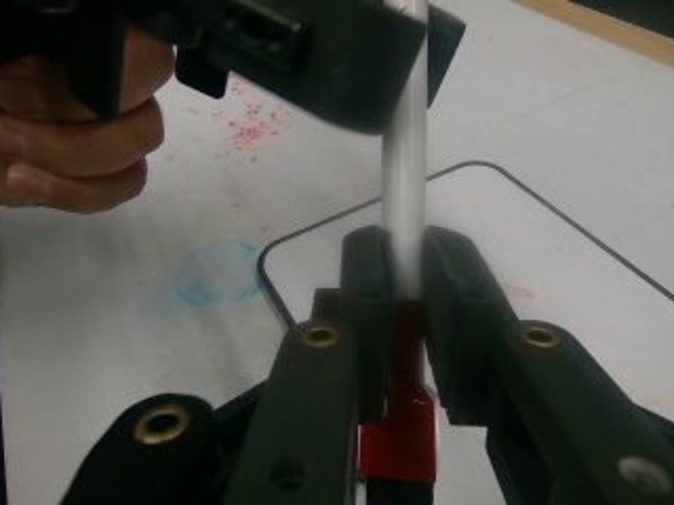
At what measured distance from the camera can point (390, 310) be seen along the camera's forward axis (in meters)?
0.08

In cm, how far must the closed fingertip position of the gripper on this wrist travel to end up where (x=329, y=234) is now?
14.0

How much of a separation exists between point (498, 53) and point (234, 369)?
346 millimetres

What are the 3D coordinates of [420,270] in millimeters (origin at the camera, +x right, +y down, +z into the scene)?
(18, 4, 97)

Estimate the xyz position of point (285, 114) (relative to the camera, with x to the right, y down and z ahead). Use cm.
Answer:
(-3.8, -10.2, 34.2)

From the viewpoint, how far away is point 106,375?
0.679 ft

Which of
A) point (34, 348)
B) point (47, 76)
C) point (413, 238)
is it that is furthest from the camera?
point (34, 348)

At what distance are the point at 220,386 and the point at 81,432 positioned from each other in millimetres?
56

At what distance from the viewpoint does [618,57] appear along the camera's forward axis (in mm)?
372

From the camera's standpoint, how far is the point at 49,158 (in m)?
0.14

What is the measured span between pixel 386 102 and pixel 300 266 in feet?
0.52

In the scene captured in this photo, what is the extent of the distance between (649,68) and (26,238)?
46.5 cm

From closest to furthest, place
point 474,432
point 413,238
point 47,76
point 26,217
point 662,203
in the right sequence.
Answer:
point 413,238 → point 47,76 → point 474,432 → point 662,203 → point 26,217

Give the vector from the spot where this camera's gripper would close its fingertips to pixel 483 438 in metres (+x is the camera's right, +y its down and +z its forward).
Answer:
(0.040, 0.064, 0.058)

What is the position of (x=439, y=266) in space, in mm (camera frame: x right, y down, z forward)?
(20, 3, 87)

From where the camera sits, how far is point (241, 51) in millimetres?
90

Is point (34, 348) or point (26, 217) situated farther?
point (26, 217)

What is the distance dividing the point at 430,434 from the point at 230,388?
4.88 inches

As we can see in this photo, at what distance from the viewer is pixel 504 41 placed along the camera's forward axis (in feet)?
1.33

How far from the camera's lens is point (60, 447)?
187 millimetres

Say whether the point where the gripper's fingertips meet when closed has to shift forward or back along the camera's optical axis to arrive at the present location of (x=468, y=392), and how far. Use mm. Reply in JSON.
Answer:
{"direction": "back", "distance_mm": 35}

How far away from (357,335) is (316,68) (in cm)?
4.9

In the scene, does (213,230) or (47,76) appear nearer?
(47,76)

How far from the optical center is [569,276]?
21.8 centimetres

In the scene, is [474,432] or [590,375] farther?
[474,432]

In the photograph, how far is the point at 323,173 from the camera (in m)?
0.29

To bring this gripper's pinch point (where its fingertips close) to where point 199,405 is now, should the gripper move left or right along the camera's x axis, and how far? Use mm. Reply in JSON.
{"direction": "left", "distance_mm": 35}
